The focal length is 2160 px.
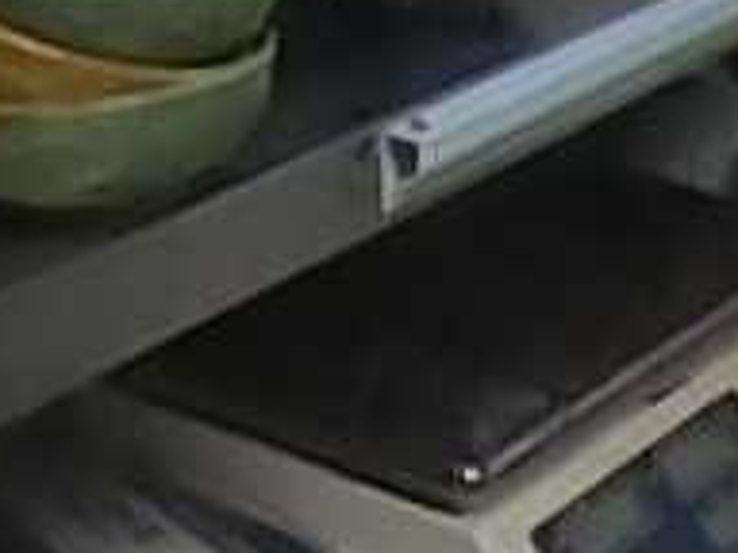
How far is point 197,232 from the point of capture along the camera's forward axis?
28.51 inches

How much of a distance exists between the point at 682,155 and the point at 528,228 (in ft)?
1.141

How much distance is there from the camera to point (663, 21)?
2.865 feet

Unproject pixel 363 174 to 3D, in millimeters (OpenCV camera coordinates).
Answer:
(-2, -37, 782)

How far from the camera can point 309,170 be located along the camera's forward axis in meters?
0.759

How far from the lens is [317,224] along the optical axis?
765 mm

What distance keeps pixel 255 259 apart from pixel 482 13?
0.702ft

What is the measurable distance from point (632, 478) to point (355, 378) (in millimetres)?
133

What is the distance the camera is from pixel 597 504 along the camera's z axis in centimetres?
96.5

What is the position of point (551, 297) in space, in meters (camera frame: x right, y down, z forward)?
(0.085, 0.010, 1.014)

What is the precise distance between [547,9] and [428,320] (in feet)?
0.508

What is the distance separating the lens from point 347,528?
94.8 centimetres

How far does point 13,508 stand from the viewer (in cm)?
95.5

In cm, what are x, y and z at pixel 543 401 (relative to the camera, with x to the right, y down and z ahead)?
(7.6, 5.5, 95.1)

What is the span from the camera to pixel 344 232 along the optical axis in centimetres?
77.6

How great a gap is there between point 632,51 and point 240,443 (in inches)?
10.15

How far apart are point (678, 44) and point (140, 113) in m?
0.304

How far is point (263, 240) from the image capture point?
0.745m
